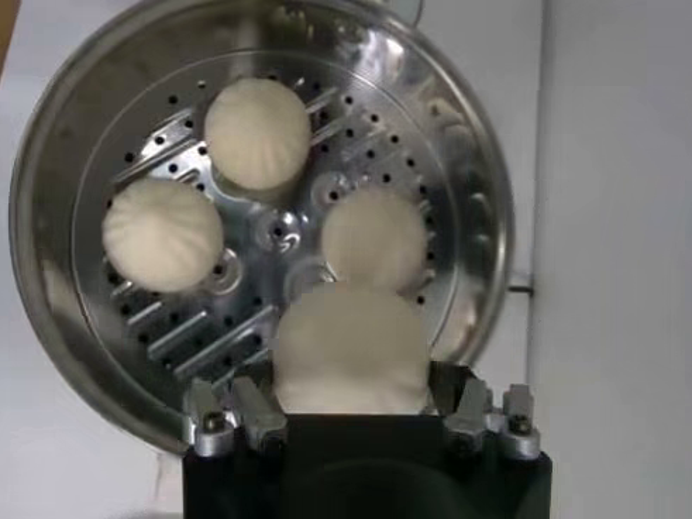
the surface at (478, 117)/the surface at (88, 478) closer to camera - The surface at (478, 117)
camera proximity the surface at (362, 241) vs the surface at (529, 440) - The surface at (529, 440)
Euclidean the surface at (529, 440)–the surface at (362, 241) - 189 mm
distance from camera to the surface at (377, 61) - 343 mm
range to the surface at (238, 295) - 333 mm
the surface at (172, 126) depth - 341 mm
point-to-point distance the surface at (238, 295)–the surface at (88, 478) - 255 mm
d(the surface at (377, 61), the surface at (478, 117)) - 88 mm
